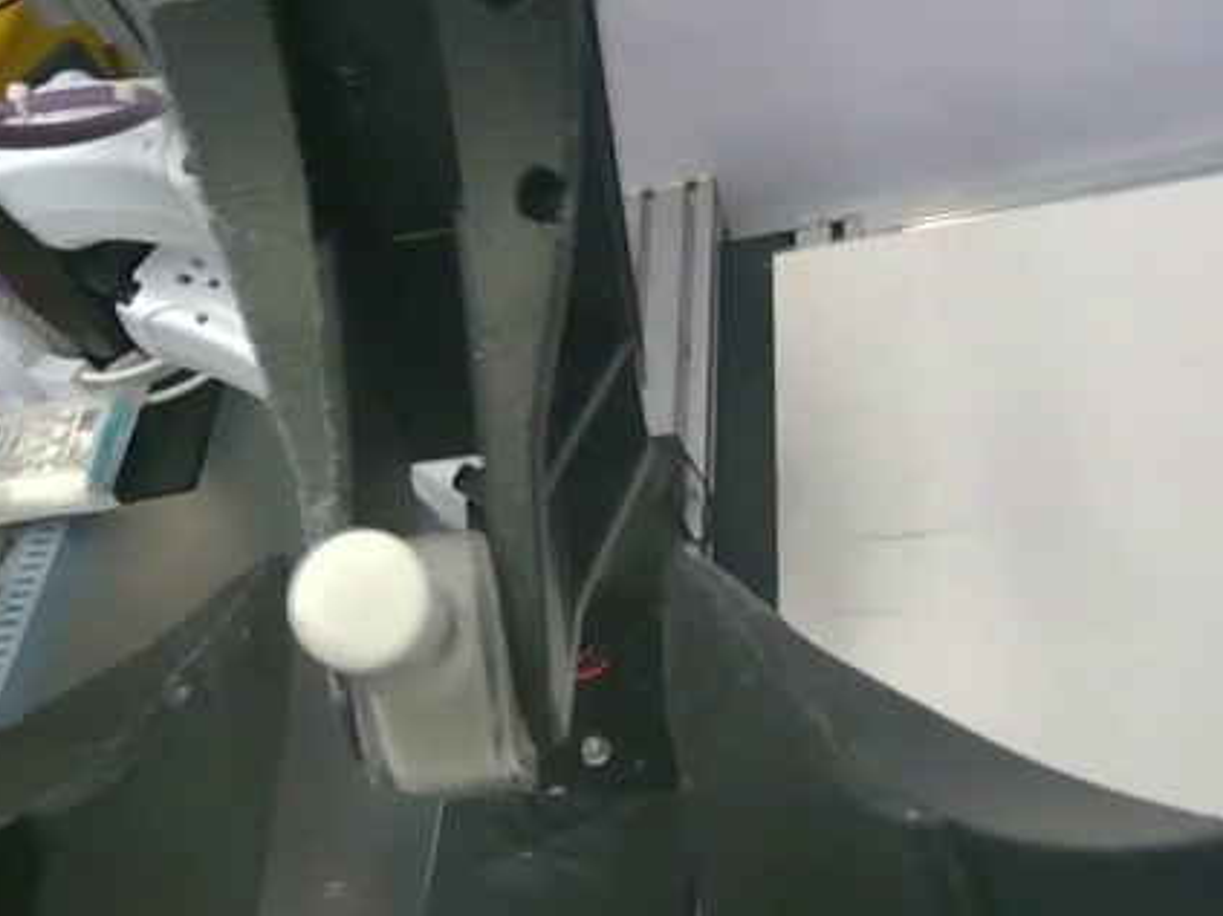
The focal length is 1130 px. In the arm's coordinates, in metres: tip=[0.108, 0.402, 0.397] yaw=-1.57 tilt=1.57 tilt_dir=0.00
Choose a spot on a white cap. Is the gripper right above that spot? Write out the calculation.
White cap: at (365, 611)
Where the gripper would land: (497, 607)
Offset right in the picture ≈ -0.012 m
Offset up in the picture ≈ -0.006 m
Picture right, in the arm's axes = (cos(yaw), sin(yaw)) = (cos(-1.57), sin(-1.57)) = (0.001, -1.000)
Picture up, in the arm's axes = (-sin(yaw), cos(yaw)) = (1.000, 0.001)
Move = offset right × picture right + offset up × picture up = -0.012 × (0.001, -1.000) + (-0.006) × (1.000, 0.001) = (-0.006, 0.012) m
Target = tip + move = (0.108, 0.402) + (-0.006, 0.012) = (0.102, 0.414) m
Distance to move = √((-0.006)² + 0.012²) = 0.013 m
Lined up (within 0.02 m)? 0.013 < 0.02, so yes
